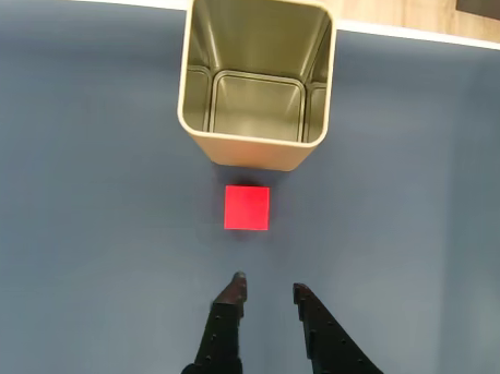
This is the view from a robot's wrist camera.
Looking at the picture, what's the actual width of the red cube?
Answer:
3.3 centimeters
